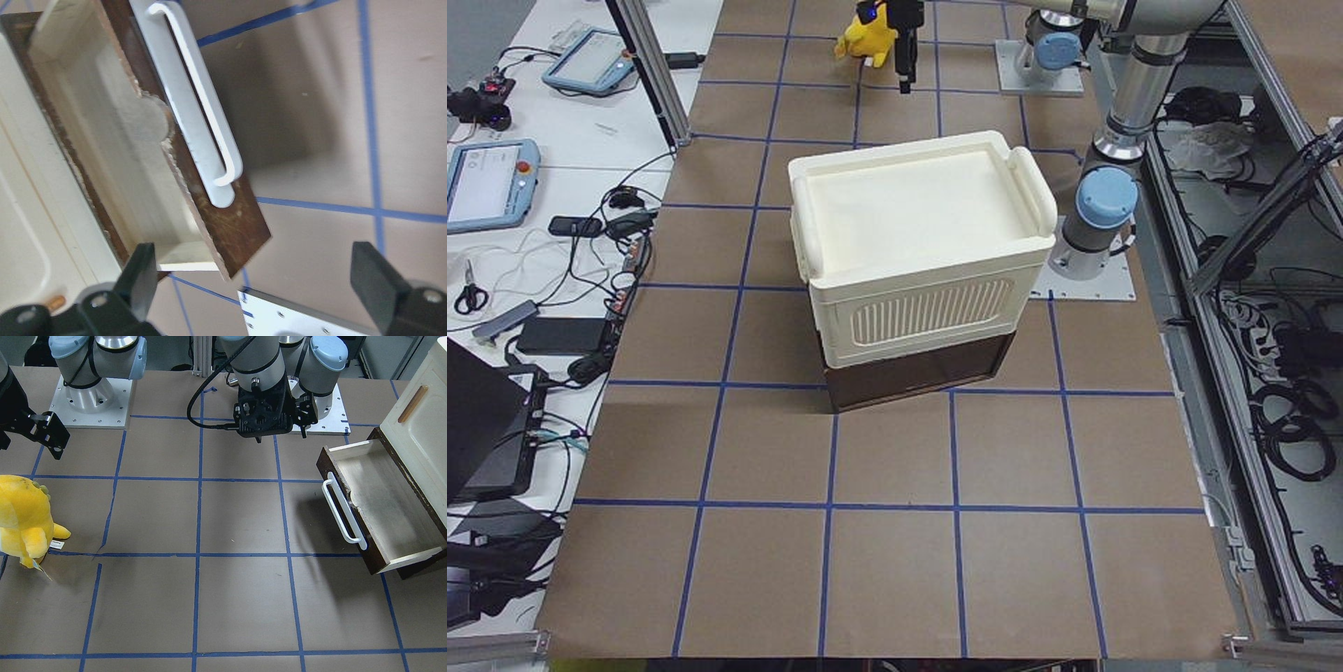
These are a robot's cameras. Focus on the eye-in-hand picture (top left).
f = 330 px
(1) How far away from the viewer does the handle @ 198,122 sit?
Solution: Approximately 10.6in.
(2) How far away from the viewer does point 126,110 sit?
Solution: Approximately 14.5in.
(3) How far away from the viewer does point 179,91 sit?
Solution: Approximately 10.3in.
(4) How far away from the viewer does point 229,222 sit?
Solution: Approximately 11.4in.
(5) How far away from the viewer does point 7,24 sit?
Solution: Approximately 13.6in.
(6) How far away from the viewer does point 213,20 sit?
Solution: Approximately 16.4in.
